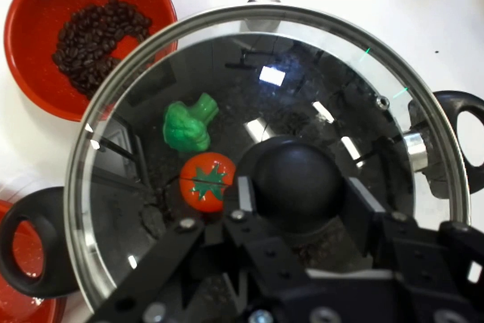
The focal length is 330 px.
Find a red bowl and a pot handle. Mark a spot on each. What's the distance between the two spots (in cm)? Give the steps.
Red bowl: at (36, 17), depth ~ 32.9 cm
Pot handle: at (36, 209), depth ~ 24.1 cm
Gap in the image plane ~ 18.7 cm
Depth gap = 32.9 - 24.1 = 8.8 cm
Straight-line distance = sqrt(gap in the image plane**2 + depth gap**2) = sqrt(18.7**2 + 8.8**2) = 20.7 cm
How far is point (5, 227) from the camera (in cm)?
23.3
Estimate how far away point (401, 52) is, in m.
0.359
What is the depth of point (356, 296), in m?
0.089
